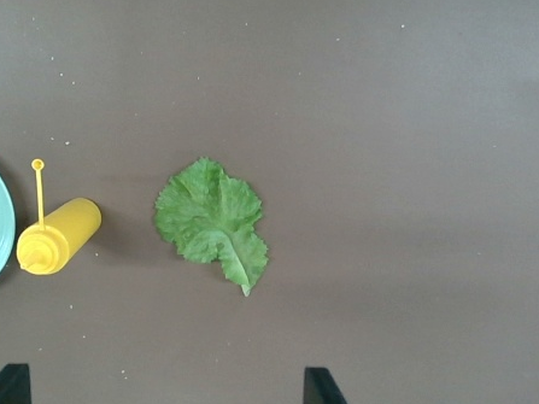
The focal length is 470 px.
Sliding the yellow squeeze bottle @ (50, 241) straight sideways in the image until it meets the lettuce, which direction would it travel: left or right? Answer: right
If I want to set a napkin beside the yellow squeeze bottle @ (50, 241) on the side facing the lettuce, which side of the yellow squeeze bottle @ (50, 241) is that in the image, right or left? Answer: right
